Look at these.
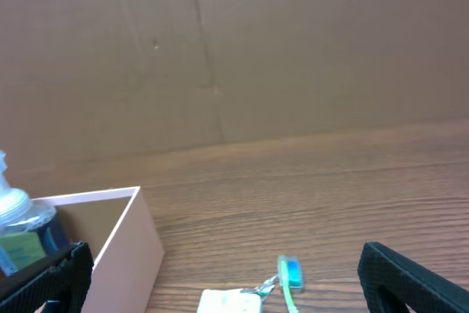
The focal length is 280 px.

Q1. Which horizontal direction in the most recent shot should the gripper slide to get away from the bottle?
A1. right

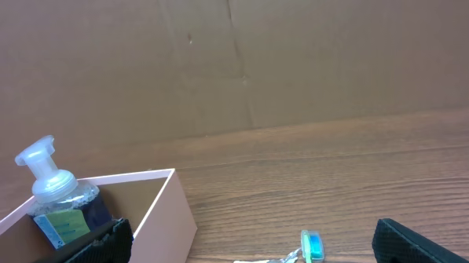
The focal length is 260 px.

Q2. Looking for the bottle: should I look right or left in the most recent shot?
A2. left

